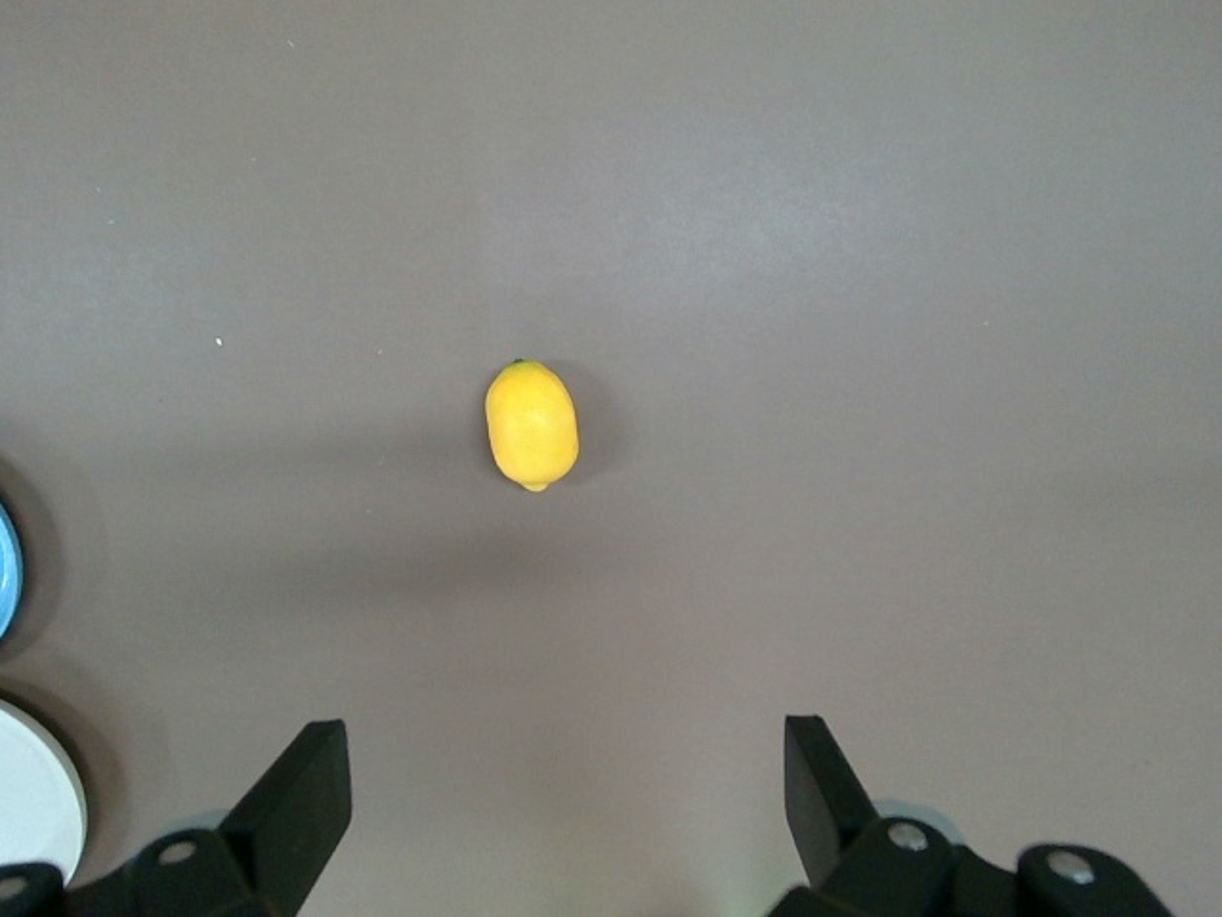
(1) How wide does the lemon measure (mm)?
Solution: 59 mm.
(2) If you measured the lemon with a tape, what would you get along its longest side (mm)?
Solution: 92 mm.
